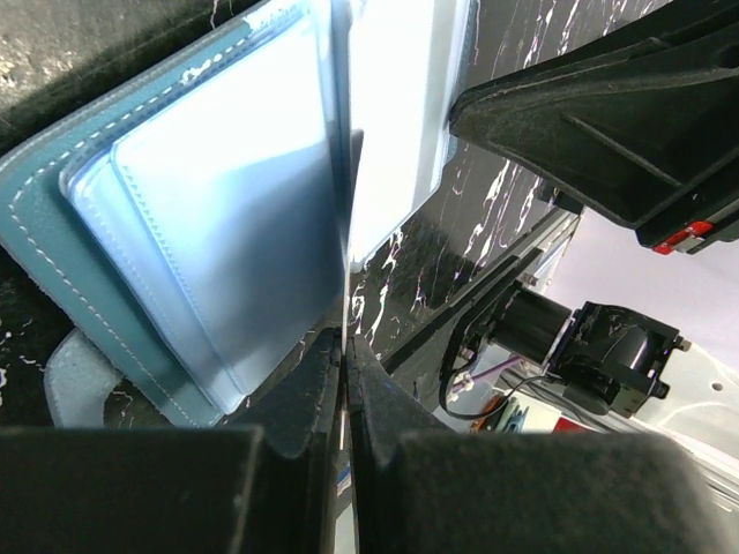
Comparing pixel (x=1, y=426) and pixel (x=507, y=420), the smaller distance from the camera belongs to pixel (x=1, y=426).
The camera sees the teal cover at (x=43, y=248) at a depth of 3 inches.
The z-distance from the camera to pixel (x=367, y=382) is 4 inches.
